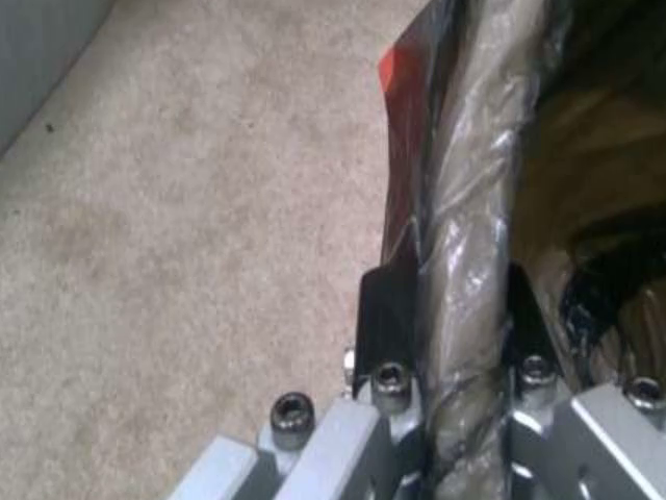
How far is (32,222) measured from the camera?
59.7 centimetres

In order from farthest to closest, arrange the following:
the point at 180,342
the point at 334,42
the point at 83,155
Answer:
1. the point at 334,42
2. the point at 83,155
3. the point at 180,342

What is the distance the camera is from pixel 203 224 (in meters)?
0.60

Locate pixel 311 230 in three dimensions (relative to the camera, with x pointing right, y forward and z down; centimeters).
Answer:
(-2.2, 59.7, -1.7)

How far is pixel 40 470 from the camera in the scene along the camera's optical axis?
1.467 feet

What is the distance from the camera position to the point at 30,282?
55.2cm

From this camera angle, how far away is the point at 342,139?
26.92 inches

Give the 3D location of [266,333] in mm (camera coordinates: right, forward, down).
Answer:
(-63, 522, 62)

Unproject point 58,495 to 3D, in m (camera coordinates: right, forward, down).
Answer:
(-0.216, 0.436, 0.146)

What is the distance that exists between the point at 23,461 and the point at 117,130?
33.9 cm

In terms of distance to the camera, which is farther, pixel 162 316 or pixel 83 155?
pixel 83 155

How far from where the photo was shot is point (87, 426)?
46.9 centimetres

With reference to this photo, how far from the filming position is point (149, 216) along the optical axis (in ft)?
1.99

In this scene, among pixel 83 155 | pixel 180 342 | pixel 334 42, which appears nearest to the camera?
pixel 180 342

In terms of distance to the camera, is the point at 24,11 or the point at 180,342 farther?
the point at 24,11

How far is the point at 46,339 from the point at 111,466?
13.0 centimetres

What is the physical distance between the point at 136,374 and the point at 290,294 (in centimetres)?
15.4

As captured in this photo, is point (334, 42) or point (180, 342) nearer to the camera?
point (180, 342)

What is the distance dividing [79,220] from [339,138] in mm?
312

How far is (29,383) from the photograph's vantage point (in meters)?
0.49

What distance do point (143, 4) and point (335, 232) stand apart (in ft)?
1.59

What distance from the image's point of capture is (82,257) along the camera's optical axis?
57.2cm

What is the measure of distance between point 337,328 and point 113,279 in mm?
234
